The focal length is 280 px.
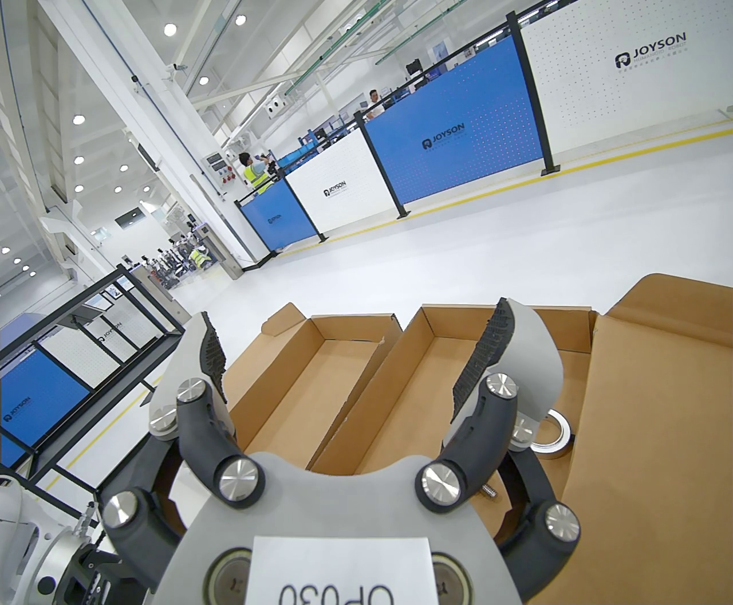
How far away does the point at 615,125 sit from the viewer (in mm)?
1788

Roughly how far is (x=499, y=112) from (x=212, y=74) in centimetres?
502.6

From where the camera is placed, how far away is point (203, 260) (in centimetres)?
489.9

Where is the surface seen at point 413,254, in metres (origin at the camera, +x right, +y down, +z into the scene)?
(0.552, -0.375, 2.251)

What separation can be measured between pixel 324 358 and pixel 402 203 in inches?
113.26

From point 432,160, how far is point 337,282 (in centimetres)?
154.5

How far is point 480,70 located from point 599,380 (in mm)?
2737

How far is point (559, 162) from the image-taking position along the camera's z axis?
217.5 cm

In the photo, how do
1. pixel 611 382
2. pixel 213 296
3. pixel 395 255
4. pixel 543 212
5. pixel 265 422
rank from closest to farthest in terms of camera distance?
pixel 611 382
pixel 265 422
pixel 543 212
pixel 395 255
pixel 213 296

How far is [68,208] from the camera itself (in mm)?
4804

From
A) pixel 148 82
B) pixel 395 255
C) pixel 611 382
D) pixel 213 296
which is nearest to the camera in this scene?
pixel 611 382

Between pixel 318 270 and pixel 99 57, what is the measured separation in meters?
3.477

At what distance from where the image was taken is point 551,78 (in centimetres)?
181.0

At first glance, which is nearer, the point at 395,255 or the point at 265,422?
the point at 265,422

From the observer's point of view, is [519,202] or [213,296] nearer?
[519,202]

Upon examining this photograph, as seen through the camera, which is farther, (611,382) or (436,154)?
(436,154)

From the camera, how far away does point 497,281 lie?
1489 millimetres

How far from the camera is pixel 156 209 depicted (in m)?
5.231

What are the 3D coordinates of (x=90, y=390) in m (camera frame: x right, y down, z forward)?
(-1.205, 0.423, 1.301)

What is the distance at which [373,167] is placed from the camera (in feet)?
9.742

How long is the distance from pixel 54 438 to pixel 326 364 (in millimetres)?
1456

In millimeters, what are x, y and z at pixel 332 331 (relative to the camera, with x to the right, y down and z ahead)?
(-30, 66, 580)

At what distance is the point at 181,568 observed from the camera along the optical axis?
48 millimetres
